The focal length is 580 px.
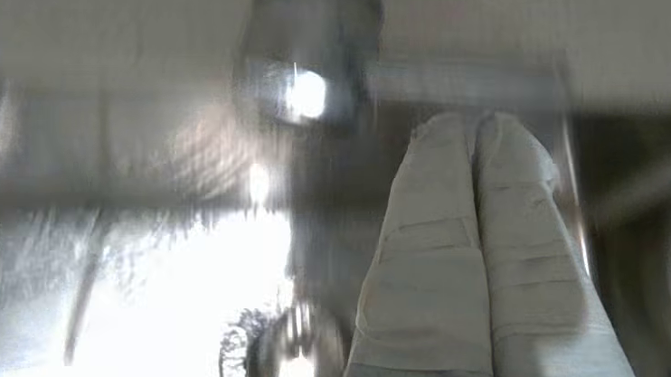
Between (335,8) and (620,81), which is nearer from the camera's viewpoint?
(335,8)

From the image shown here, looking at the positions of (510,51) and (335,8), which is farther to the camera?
(510,51)

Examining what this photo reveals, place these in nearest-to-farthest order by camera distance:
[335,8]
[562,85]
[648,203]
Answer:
[335,8], [562,85], [648,203]

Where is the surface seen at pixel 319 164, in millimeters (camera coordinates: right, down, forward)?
(-9, -16, 373)

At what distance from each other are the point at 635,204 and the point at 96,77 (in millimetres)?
358

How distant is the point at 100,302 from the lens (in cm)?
44.2

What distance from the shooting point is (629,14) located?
0.282 m

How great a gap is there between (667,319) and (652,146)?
138 mm

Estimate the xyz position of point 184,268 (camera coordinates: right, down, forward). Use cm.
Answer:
(-11.1, 5.9, 45.0)

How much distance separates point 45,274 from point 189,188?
0.424 feet

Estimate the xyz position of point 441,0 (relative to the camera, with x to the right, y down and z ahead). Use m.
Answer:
(0.052, -0.092, 0.277)

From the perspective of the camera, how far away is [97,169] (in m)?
0.368

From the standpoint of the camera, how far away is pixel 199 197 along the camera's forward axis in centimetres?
42.2

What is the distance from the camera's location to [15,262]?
44.2 cm

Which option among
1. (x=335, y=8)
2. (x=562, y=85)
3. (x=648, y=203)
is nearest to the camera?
(x=335, y=8)

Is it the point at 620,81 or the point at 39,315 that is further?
the point at 39,315

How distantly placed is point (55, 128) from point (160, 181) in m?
0.088

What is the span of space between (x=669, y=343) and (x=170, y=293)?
0.362m

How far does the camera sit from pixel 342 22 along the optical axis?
0.188m

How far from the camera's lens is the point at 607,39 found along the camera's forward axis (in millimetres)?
278

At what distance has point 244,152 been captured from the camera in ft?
1.133

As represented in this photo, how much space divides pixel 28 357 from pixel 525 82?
380 millimetres

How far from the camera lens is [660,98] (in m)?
0.274
